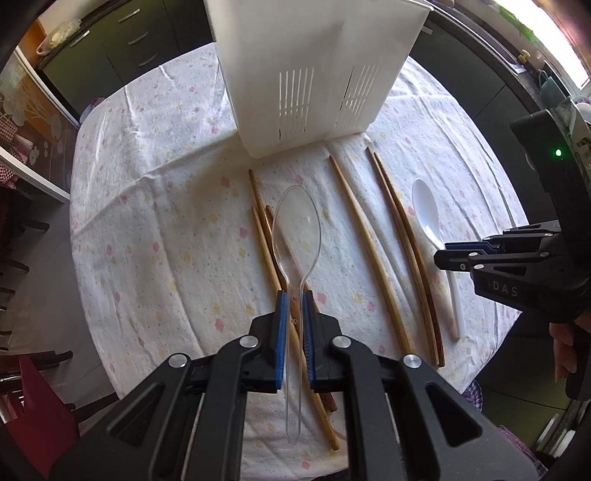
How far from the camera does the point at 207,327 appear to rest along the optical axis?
171 millimetres

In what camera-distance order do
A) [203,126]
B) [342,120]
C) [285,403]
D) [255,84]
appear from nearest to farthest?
[255,84], [285,403], [342,120], [203,126]

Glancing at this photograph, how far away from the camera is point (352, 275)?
187mm

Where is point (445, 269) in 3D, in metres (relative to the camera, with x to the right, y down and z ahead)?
(0.137, 0.024, 0.171)

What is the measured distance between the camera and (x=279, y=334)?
78mm

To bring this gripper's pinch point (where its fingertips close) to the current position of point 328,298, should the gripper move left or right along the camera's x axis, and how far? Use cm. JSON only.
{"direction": "right", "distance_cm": 2.9}

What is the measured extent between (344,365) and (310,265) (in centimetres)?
12.3

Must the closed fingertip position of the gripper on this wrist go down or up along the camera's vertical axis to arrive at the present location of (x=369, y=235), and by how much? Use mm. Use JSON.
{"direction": "up", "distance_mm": 40}

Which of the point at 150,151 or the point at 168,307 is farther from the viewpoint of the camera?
the point at 150,151

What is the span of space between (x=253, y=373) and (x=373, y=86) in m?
0.204

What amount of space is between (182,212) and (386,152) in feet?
0.708

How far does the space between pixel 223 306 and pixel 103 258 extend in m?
0.146

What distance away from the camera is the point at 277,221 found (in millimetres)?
193

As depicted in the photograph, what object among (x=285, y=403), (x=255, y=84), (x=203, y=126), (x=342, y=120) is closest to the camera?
(x=255, y=84)

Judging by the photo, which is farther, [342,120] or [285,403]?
[342,120]

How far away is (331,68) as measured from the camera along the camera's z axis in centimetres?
11.8

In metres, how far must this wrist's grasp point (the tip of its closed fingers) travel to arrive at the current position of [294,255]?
0.062

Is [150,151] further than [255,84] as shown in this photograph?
Yes

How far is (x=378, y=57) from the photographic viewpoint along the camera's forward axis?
11.3 cm

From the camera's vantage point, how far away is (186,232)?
0.188m

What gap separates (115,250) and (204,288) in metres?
0.111

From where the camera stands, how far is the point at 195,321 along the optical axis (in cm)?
17.1

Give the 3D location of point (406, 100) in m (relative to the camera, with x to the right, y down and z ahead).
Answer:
(0.151, -0.190, 0.234)

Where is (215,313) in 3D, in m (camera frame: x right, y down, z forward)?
(-0.065, 0.059, 0.174)

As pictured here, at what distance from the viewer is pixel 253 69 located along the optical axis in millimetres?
102

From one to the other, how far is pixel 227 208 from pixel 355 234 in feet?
0.376

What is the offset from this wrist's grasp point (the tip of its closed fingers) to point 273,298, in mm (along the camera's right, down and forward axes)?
(-16, 11, 49)
